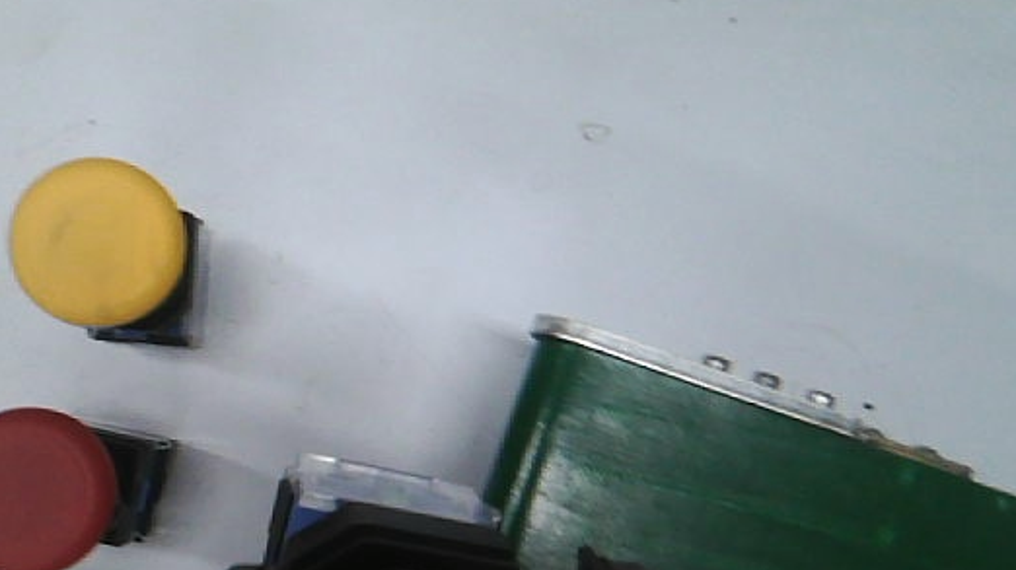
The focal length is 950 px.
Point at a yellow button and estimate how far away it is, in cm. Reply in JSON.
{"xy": [100, 238], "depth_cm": 21.2}
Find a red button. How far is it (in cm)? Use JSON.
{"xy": [26, 481], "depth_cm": 20.9}
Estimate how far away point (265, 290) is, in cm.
28.9
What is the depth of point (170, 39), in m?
0.285
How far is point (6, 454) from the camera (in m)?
0.209
